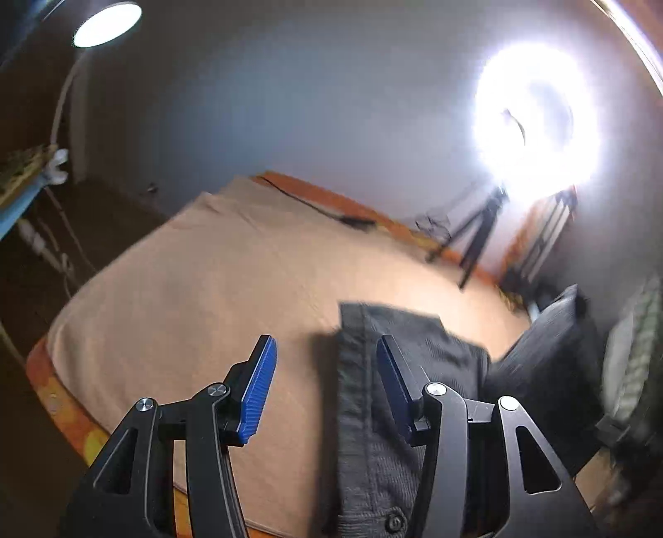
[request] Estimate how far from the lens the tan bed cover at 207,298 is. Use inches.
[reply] 10.7
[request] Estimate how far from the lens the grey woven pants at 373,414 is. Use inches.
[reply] 8.3
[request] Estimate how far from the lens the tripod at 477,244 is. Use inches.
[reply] 16.4
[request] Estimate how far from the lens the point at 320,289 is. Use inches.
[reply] 13.3
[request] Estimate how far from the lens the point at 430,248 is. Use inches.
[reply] 21.0
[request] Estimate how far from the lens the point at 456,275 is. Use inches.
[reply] 19.1
